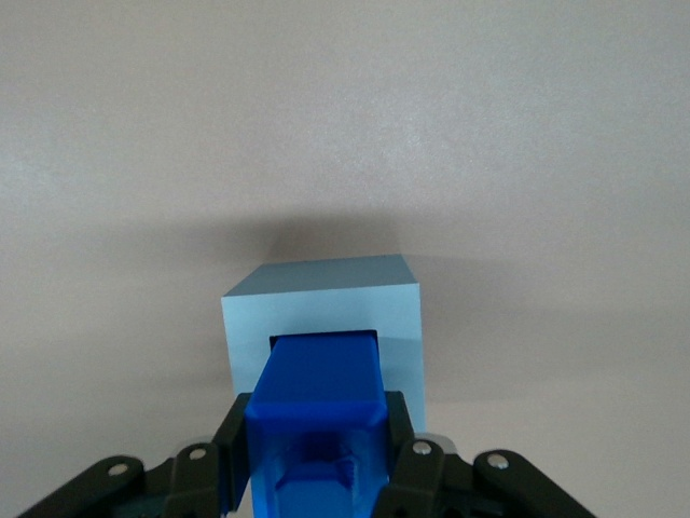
Please determine how far apart the spot at (385, 52) and the spot at (19, 423) are. I need it in centimetres. Number only.
35.0
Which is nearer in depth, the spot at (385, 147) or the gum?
not in view
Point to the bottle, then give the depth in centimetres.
can't see any bottle
Where in the image do you see the square socket, and how far from the camera (in centimetres)?
(321, 336), 19.2 cm
